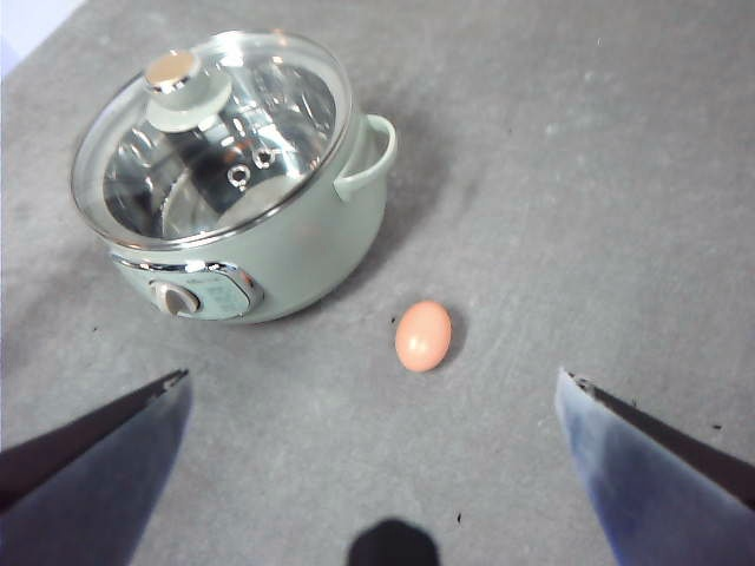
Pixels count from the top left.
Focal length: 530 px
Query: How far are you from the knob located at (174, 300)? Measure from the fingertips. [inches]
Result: 12.9
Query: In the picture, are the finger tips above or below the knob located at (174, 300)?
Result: below
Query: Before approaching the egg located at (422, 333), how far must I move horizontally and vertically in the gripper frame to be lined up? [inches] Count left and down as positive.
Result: (-1.1, 4.4)
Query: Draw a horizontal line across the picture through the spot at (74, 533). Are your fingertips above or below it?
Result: above
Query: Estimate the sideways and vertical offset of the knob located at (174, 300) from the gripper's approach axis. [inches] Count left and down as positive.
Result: (6.4, 3.5)
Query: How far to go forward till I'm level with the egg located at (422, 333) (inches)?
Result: 10.2
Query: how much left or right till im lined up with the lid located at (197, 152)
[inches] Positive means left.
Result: 7.0
